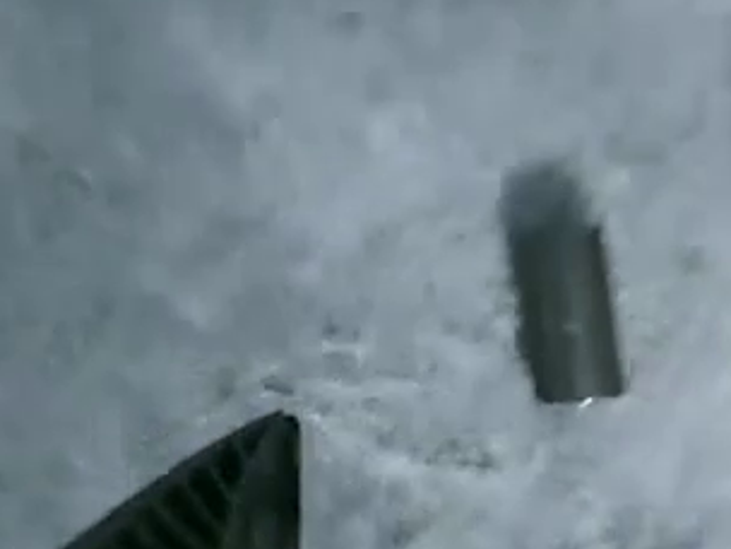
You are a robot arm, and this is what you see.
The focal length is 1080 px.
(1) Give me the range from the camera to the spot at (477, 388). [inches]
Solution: 8.8 inches
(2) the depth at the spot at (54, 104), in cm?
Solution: 22.5 centimeters
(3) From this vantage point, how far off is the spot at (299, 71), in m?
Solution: 0.226 meters
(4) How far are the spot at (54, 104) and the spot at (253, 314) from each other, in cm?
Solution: 6.0 centimeters
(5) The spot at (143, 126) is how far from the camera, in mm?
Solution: 225 millimeters
